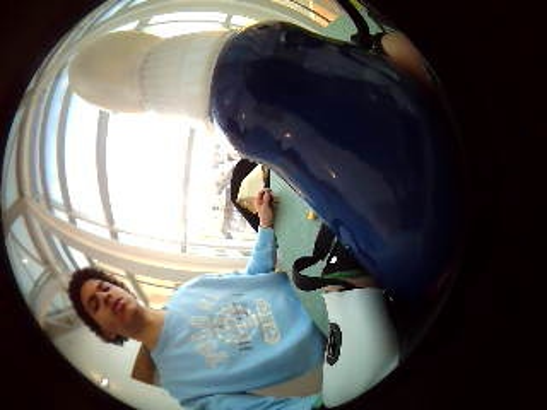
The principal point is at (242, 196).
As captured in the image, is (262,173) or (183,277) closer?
(262,173)

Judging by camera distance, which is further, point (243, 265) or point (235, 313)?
point (243, 265)

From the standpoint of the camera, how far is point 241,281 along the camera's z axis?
0.407 meters

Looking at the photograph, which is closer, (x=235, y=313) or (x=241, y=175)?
(x=235, y=313)

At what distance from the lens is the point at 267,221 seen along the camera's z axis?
0.482 m

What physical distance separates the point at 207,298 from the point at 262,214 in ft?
1.123

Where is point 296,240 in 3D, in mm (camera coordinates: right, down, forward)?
(155, 127, 354)

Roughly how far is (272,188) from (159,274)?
156.5cm

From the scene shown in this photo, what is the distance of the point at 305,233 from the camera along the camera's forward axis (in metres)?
0.325

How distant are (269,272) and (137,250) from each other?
1678mm

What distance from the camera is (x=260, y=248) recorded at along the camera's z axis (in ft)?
1.600

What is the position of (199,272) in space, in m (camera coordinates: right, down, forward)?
(-0.494, 0.873, 1.333)

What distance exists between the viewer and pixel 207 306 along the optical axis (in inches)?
12.15

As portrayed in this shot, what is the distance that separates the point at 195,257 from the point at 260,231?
53.76 inches

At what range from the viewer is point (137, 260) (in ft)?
3.787

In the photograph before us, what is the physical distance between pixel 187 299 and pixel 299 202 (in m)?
0.464

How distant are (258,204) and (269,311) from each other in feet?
1.181

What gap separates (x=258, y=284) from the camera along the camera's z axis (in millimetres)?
397

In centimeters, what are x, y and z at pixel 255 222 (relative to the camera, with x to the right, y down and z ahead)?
(8.3, 17.1, 83.2)

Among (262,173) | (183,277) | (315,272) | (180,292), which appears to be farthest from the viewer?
(183,277)

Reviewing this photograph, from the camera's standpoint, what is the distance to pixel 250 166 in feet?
3.064

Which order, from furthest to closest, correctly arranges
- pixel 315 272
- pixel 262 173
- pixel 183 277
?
pixel 183 277
pixel 262 173
pixel 315 272

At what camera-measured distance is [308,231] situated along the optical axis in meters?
0.313
